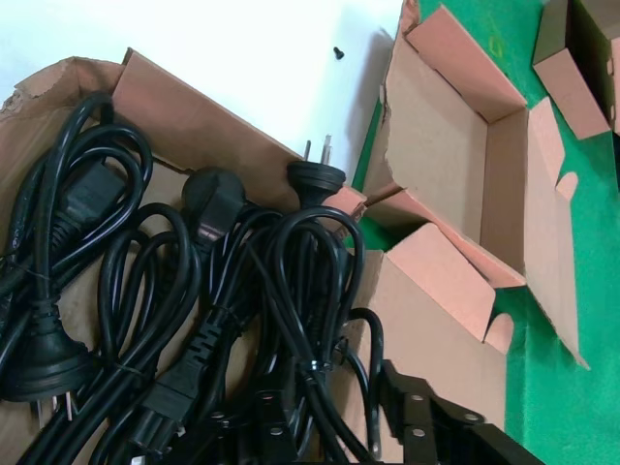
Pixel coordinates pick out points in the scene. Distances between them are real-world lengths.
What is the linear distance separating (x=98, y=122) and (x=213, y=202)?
81 mm

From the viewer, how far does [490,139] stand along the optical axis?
1.615 ft

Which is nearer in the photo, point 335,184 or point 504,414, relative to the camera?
point 335,184

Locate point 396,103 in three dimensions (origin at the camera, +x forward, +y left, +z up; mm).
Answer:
(399, -89, 139)

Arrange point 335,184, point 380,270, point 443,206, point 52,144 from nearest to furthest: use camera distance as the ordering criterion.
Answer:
point 52,144
point 335,184
point 380,270
point 443,206

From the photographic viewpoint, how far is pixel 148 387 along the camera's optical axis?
0.598 feet

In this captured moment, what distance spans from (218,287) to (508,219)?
0.337 m

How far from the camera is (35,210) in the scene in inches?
6.93

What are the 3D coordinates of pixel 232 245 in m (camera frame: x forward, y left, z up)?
(0.241, 0.051, -0.007)

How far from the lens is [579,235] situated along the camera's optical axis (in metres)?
0.607

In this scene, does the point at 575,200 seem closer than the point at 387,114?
No

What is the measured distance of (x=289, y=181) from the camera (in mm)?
233

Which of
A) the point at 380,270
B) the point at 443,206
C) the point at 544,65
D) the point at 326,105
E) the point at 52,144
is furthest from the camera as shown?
the point at 544,65

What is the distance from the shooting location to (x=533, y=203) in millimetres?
437

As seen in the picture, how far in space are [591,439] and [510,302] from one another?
0.718 feet

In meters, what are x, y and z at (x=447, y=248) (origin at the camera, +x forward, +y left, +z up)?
(0.321, -0.114, -0.012)

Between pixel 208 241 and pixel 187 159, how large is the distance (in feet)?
0.204

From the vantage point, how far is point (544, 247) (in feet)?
1.529

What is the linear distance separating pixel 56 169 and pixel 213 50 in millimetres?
169

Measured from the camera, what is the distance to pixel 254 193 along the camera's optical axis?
10.24 inches

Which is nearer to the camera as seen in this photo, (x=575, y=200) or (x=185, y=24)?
(x=185, y=24)

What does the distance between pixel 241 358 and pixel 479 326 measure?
0.228m

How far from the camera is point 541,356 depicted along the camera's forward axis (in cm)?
44.7
